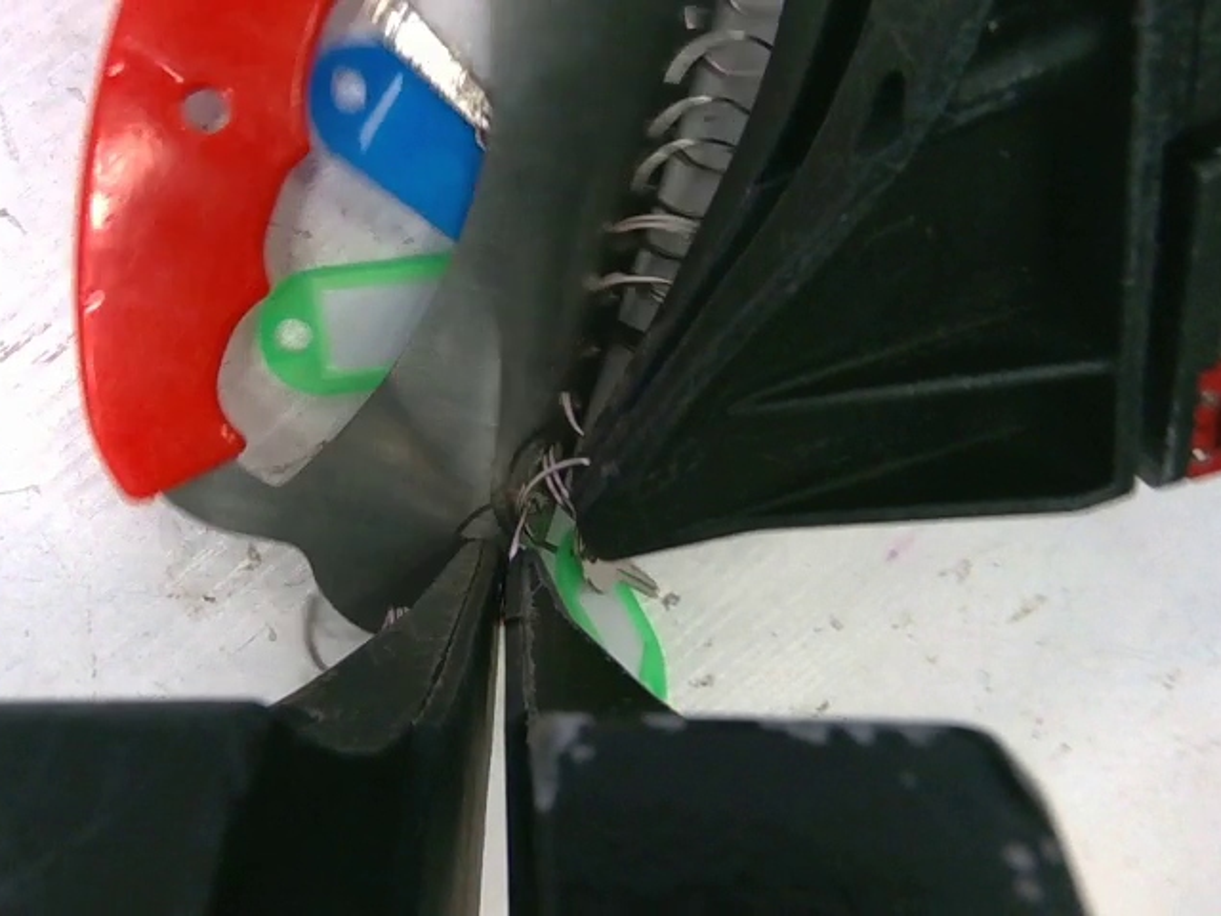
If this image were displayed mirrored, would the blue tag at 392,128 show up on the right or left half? Right
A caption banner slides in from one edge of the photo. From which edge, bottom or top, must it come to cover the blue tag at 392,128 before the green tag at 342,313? Top
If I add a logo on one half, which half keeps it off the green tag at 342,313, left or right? Right
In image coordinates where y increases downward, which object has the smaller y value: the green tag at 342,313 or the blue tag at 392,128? The blue tag
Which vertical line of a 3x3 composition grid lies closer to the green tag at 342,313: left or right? Left
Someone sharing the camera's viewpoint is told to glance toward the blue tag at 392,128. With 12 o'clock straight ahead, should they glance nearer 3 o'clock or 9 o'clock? 9 o'clock
